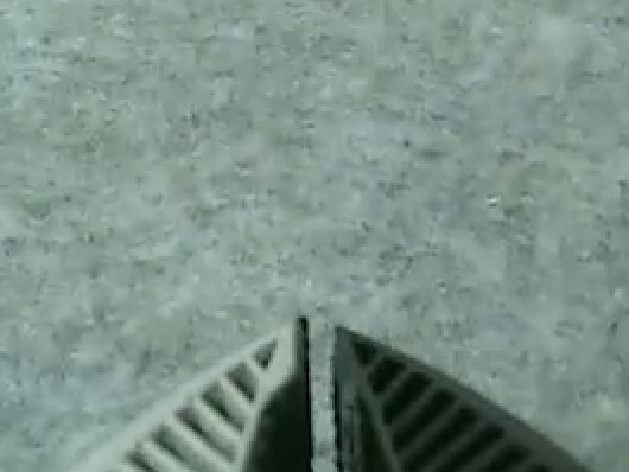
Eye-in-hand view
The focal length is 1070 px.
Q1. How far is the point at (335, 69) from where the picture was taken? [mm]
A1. 273 millimeters

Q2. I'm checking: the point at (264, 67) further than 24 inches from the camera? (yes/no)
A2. No

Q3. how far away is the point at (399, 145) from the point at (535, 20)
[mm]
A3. 65 millimeters

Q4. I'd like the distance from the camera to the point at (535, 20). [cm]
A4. 28.9 centimeters

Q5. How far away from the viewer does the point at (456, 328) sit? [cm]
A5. 22.3 centimeters

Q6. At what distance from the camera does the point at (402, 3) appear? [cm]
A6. 29.1 centimeters

